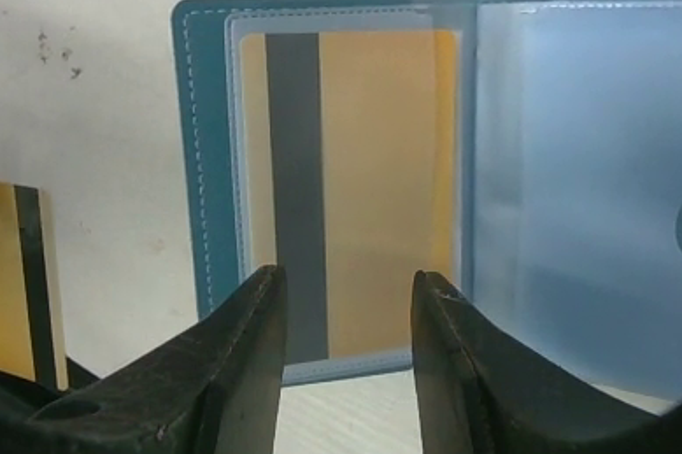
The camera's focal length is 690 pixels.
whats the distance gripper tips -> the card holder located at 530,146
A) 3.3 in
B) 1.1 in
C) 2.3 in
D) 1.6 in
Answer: C)
